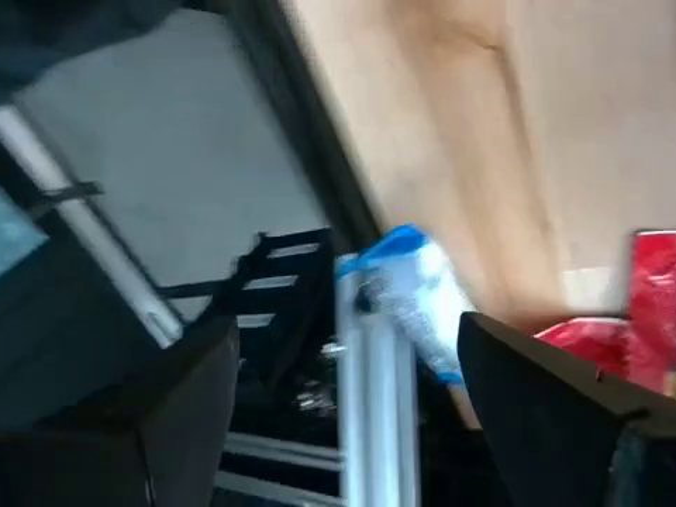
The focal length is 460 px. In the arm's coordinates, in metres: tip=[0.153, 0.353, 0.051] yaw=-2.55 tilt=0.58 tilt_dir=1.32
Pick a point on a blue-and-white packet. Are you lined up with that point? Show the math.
Blue-and-white packet: pixel (417, 304)
Going straight down, the gripper lands at: (414, 219)
Gap right in the picture ≈ 0.008 m
Gap up in the picture ≈ -0.028 m
Picture right, in the arm's axes = (cos(yaw), sin(yaw)) = (cos(-2.55), sin(-2.55)) = (-0.830, -0.558)
Picture up, in the arm's axes = (-sin(yaw), cos(yaw)) = (0.558, -0.830)
Move = gap right · picture right + gap up · picture up = 0.008 · (-0.830, -0.558) + (-0.028) · (0.558, -0.830) = (-0.022, 0.019) m
Target = tip + move = (0.153, 0.353) + (-0.022, 0.019) = (0.131, 0.372) m
Length of the move = √((-0.022)² + 0.019²) = 0.029 m
Lined up (within 0.02 m)? 0.029 ≥ 0.02, so no
